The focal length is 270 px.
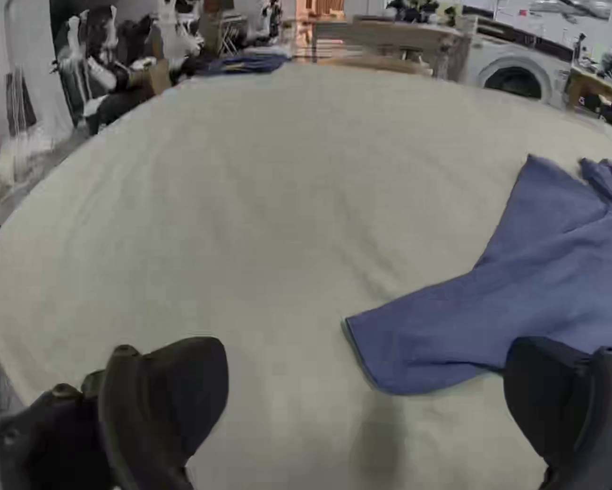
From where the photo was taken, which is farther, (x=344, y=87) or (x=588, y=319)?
(x=344, y=87)

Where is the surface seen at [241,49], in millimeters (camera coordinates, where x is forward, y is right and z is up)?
(3223, -1110, 2792)

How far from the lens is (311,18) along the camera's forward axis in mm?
1133

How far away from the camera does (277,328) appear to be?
201 millimetres

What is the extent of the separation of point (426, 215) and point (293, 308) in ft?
0.562

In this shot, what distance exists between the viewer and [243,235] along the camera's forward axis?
268mm

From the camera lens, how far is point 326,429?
0.150 meters

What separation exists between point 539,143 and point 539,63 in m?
0.980

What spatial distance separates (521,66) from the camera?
0.810 metres

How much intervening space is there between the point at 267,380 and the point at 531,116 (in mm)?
847

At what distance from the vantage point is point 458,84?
0.687 m

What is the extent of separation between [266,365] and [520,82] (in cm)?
158.0

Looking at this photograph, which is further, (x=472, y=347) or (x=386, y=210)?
(x=386, y=210)

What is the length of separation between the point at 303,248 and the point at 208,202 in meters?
0.135

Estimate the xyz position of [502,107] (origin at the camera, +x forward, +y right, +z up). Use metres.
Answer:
(0.533, 0.531, 0.374)

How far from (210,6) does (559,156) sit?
5465 mm

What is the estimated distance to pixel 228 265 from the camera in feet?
0.800

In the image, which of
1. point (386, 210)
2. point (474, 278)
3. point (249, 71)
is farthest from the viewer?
point (249, 71)

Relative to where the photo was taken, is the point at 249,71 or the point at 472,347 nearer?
the point at 472,347

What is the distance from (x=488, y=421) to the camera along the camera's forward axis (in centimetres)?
13.2

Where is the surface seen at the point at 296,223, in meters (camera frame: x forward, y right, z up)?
(0.273, -0.010, 0.022)

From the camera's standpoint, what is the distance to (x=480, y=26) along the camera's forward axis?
29.97 inches

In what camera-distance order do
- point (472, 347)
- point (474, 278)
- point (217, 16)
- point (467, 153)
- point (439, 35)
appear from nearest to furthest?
point (472, 347) → point (474, 278) → point (467, 153) → point (439, 35) → point (217, 16)
